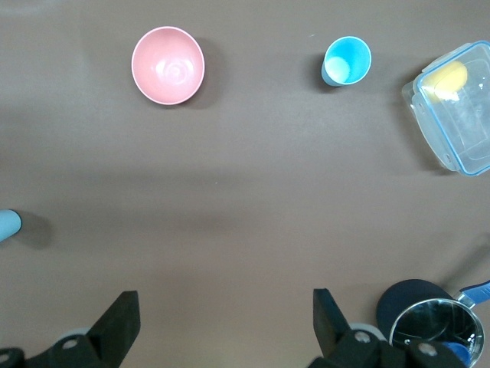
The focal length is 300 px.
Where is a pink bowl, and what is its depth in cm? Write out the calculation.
Pixel: (167, 63)
Endpoints: (168, 27), (168, 104)
Span in the image = 104 − 27 = 77 px
Physical span ≈ 13.6 cm
Distance from the camera = focal length × physical span ÷ span in the image = 300 × 13.6 ÷ 77 = 53.0 cm
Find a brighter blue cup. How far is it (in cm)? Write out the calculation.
Pixel: (346, 64)
Endpoints: (346, 36), (346, 84)
Span in the image = 84 − 36 = 48 px
Physical span ≈ 8.4 cm
Distance from the camera = focal length × physical span ÷ span in the image = 300 × 8.4 ÷ 48 = 52.5 cm
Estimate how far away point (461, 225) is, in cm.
59.6
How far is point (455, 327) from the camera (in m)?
0.573
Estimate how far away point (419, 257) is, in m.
0.613
